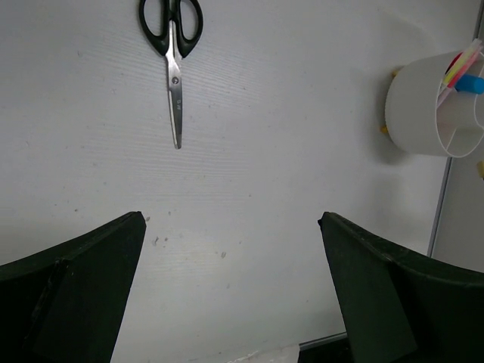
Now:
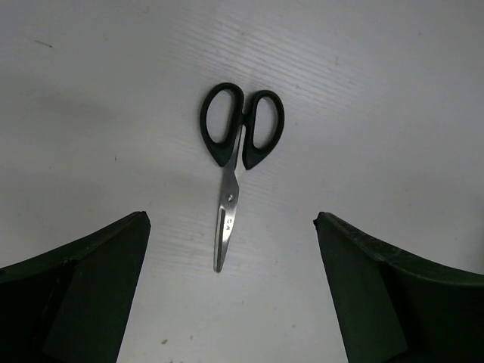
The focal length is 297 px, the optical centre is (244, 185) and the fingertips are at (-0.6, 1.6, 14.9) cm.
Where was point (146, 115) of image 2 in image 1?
[96, 15]
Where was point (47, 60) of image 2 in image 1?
out of view
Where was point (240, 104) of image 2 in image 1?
[167, 4]
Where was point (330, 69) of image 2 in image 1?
out of view
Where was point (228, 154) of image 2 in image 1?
[166, 45]
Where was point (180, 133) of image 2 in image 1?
[125, 28]
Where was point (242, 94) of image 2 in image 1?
out of view
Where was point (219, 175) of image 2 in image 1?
[163, 63]
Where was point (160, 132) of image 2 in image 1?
[110, 29]
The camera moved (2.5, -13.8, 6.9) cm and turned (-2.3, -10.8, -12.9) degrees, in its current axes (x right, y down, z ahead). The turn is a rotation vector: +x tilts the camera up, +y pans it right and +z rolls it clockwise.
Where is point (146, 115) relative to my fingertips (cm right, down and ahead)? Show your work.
In image 1: (96, 15)
Lens distortion: small
Corrected for the turn = (96, 15) rotated by (2.3, 10.8, 12.9) degrees = (198, -12)
Shift in y = -12 - 115 = -127 px
Pixels from centre = -12 - 185 = -197 px
Depth = (focal length × move down - pixels from centre × move ahead) / shift = (297 × (-13.8) - (-197) × 6.9) / (-127) = (-4098.6 - (-1359.3)) / (-127) = -2739.3 / (-127) = 21.6 cm
Right of the camera = (x - centre x) × depth / focal length = (146 - 244) × 21.6 / 297 = -7.1 cm
Down from the camera = (y - centre y) × depth / focal length = (115 - 185) × 21.6 / 297 = -5.1 cm
Offset = (right, down, depth) - fingertips = (-7.1, -5.1, 21.6) - (-0.6, 1.6, 14.9) = (-6.5, -6.7, 6.7) cm
Between the fingers? no
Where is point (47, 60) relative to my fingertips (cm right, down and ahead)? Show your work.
In image 1: out of view, so can't triangulate
Estimated depth ≈ 18.4 cm
Right of the camera ≈ -12.4 cm
Down from the camera ≈ -7.9 cm
Offset = (right, down, depth) - fingertips = (-12.4, -7.9, 18.4) - (-0.6, 1.6, 14.9) = (-11.8, -9.5, 3.5) cm
Between the fingers? no
